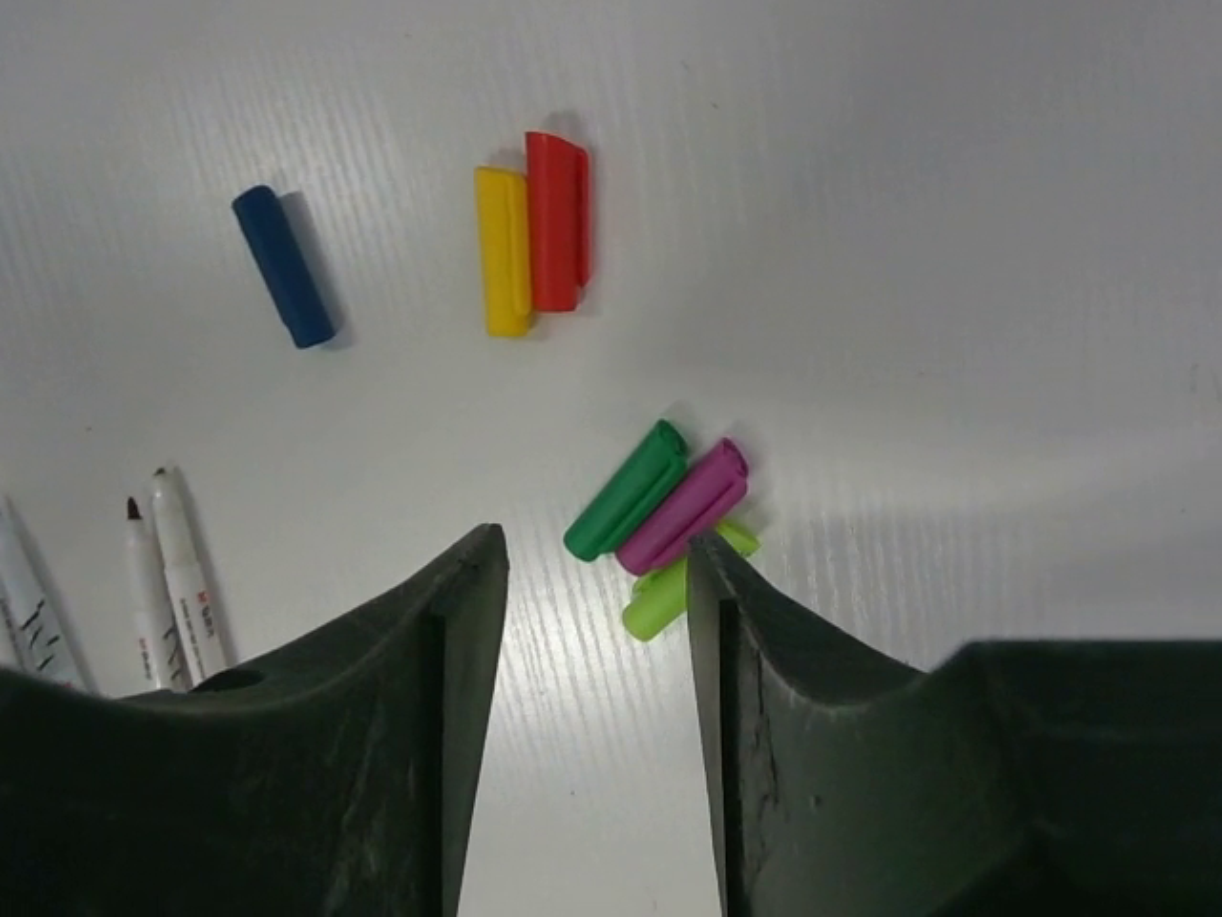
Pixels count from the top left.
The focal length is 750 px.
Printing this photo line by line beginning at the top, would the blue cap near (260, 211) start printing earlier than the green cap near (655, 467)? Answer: yes
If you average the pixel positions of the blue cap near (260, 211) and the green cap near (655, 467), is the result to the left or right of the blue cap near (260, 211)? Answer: right
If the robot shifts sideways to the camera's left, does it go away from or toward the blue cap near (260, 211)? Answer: toward
